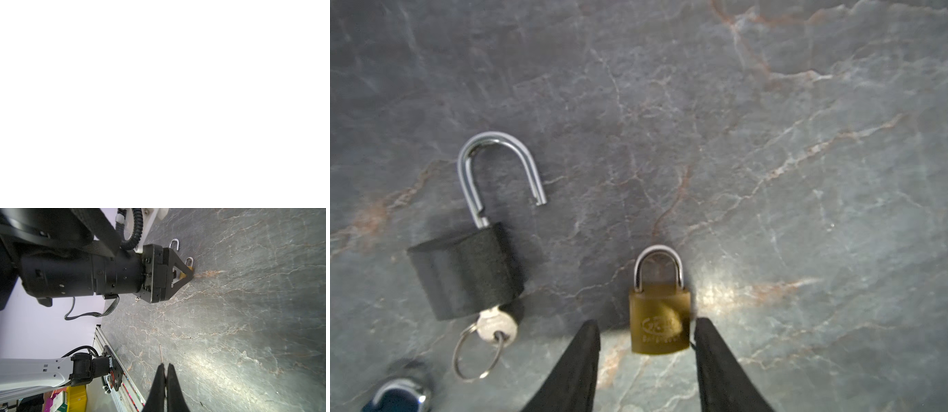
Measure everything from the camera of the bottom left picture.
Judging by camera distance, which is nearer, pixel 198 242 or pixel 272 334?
pixel 272 334

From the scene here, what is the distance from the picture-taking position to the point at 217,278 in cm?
18.6

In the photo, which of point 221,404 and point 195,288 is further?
point 195,288

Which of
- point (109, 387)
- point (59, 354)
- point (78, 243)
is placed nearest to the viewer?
point (78, 243)

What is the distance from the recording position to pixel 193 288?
0.218m

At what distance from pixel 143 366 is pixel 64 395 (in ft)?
2.037

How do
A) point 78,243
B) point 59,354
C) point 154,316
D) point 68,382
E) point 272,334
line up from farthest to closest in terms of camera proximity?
1. point 59,354
2. point 68,382
3. point 154,316
4. point 272,334
5. point 78,243

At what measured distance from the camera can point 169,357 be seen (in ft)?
0.791

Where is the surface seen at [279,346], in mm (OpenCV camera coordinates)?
(127, 42, 126)

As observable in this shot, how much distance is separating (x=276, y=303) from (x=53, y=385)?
501mm

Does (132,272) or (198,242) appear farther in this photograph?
(198,242)

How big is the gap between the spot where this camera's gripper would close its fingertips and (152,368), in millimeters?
205

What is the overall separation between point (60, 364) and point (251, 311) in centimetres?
45.1

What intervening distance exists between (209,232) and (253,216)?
0.064m

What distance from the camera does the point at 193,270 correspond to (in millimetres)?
222

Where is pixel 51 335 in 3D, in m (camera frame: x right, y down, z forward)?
(-0.574, 0.138, 0.581)

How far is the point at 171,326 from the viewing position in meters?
0.247

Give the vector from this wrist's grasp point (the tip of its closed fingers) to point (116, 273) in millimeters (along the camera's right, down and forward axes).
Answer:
(-55, -86, 39)

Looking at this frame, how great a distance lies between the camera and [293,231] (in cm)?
12.9

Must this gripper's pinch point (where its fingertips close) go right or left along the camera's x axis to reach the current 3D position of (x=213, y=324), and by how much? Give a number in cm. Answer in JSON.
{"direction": "right", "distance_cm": 7.8}

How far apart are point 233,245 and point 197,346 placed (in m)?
0.161

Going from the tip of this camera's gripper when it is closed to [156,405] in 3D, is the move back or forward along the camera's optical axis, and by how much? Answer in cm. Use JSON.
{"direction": "back", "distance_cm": 3.8}

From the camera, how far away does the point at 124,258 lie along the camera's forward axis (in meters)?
0.139

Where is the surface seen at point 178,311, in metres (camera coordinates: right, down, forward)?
(0.029, 0.010, 0.237)

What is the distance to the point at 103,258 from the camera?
0.124 metres

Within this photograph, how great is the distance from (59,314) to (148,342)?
56.4cm

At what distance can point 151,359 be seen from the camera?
0.283 metres
